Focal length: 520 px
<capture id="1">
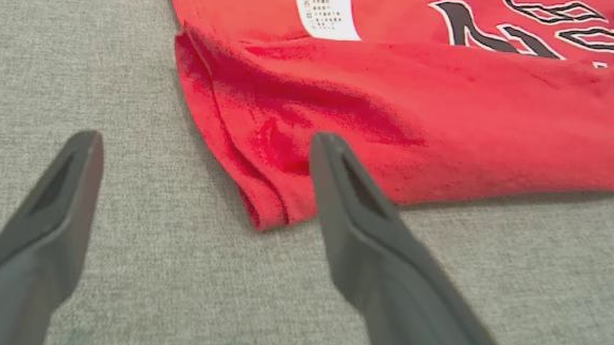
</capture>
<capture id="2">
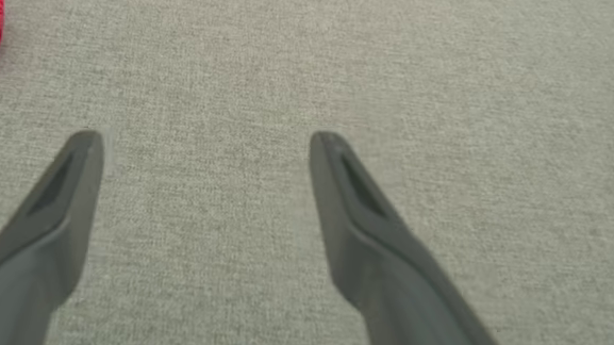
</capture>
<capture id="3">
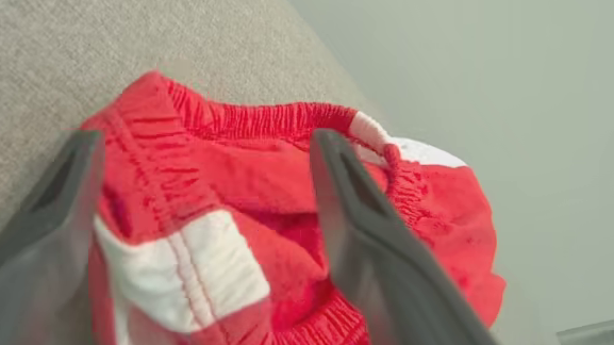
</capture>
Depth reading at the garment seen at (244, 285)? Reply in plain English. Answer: About 12.3 cm from the camera.
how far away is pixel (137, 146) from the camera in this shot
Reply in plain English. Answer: It's roughly 12.7 cm from the lens.
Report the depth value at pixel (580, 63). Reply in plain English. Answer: 80.4 cm from the camera.
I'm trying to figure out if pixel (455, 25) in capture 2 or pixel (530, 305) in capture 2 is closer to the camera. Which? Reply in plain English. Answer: The nearer one is pixel (530, 305) in capture 2.
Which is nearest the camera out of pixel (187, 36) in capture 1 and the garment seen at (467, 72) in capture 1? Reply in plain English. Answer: Pixel (187, 36) in capture 1 is closer.
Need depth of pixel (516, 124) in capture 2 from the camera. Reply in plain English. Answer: It's roughly 24.7 cm from the lens.
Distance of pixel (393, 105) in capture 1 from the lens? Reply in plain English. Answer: 20.0 cm, roughly.
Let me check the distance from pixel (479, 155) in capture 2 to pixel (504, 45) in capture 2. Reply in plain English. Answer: 8.6 cm
